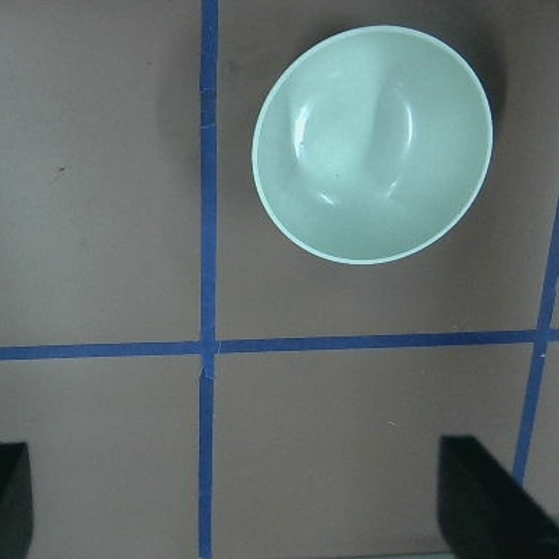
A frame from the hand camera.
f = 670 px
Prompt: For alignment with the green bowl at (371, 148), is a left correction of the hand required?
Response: Nope

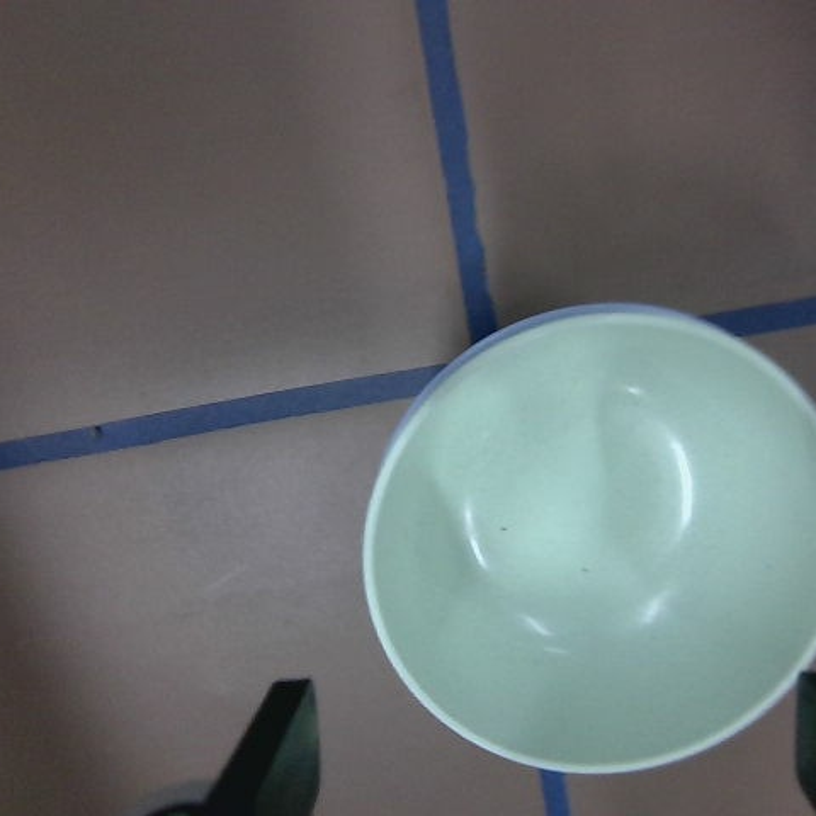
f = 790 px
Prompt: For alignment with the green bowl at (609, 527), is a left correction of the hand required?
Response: Nope

